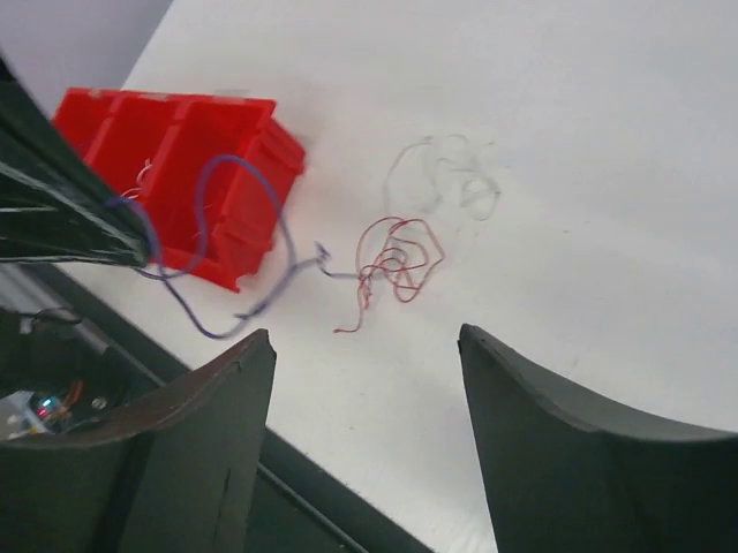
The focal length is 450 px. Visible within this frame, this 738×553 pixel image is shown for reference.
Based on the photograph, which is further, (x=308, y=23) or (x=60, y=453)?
(x=308, y=23)

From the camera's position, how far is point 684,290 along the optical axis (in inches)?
12.09

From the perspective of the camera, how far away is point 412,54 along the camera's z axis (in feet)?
1.531

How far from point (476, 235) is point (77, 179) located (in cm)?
29.3

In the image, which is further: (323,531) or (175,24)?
(175,24)

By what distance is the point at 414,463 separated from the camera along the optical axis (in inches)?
13.63

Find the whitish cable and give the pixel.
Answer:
(464, 171)

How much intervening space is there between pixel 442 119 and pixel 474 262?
0.493 feet

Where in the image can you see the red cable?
(392, 259)

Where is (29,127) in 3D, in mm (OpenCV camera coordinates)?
(-120, -55, 157)

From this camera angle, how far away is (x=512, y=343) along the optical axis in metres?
0.343

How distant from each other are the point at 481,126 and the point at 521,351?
0.208m

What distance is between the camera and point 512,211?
14.71 inches

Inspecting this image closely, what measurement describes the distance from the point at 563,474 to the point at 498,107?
395mm

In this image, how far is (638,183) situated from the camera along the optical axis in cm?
34.0

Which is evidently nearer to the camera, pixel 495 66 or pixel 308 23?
pixel 495 66

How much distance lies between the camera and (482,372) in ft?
0.395

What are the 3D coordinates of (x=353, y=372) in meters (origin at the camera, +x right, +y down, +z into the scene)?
(-0.015, 0.078, 0.389)

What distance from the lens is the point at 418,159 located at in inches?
16.77
